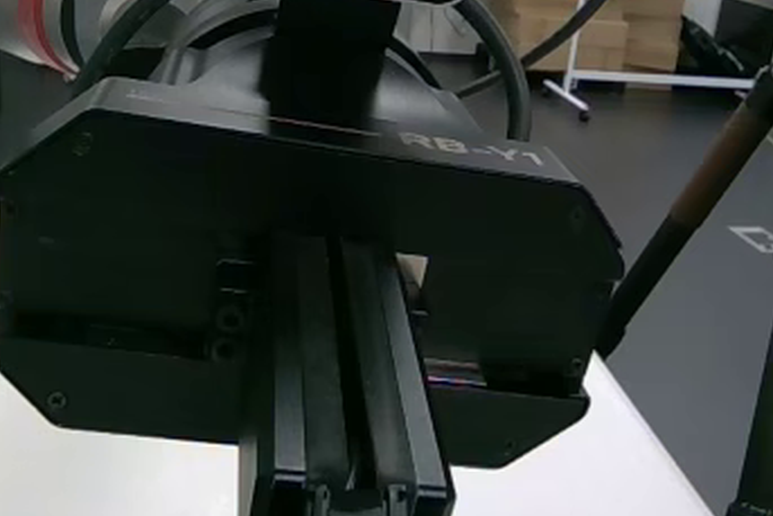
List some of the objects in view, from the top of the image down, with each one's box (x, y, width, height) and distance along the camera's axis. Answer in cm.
brown cardboard box: [629, 16, 54, 29], 495.1 cm
brown cardboard box: [624, 38, 54, 34], 498.9 cm

